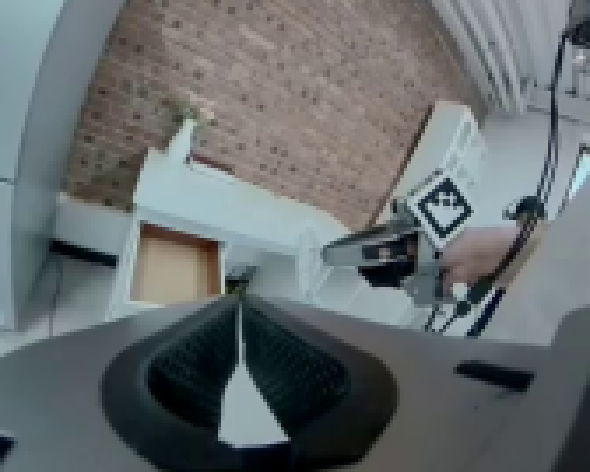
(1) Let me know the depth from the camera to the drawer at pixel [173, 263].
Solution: 790 mm
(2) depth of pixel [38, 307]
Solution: 706 mm
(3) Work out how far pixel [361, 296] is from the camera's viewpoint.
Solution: 2122 mm
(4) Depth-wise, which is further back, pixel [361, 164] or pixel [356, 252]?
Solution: Pixel [361, 164]
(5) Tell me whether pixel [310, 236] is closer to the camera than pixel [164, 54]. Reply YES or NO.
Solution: YES
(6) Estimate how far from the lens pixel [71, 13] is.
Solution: 237 mm
